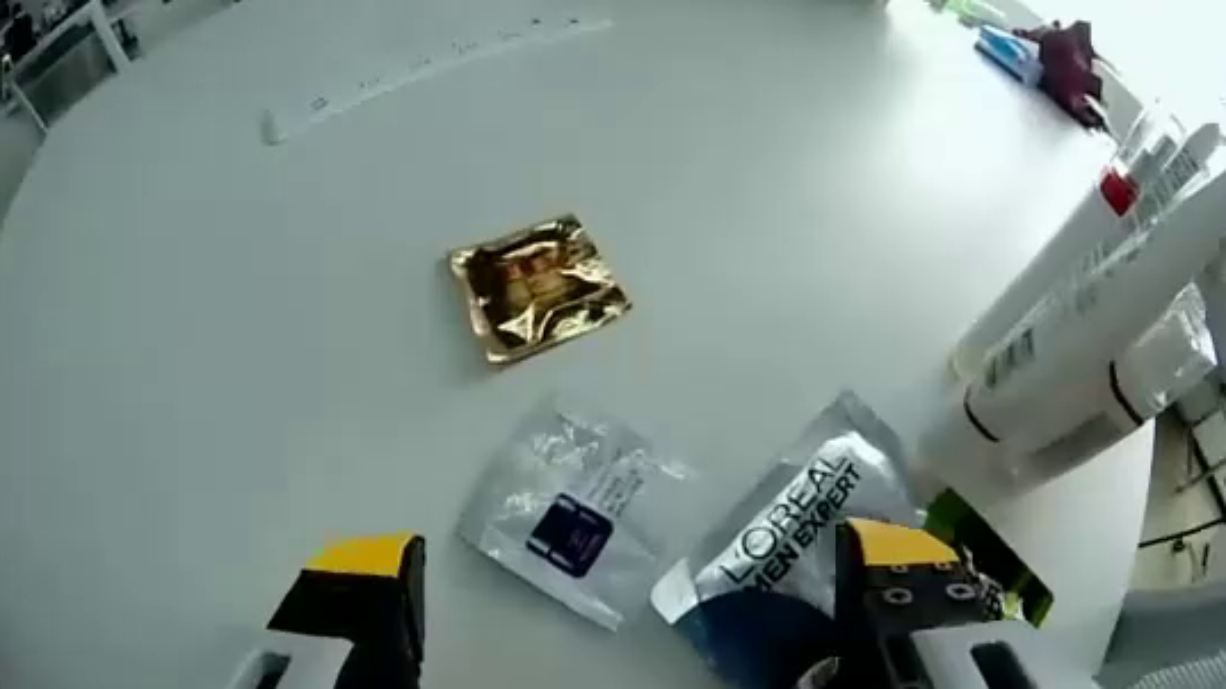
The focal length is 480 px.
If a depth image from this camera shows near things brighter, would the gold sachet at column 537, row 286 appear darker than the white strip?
No.

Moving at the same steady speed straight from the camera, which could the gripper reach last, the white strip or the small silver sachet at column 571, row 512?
The white strip.

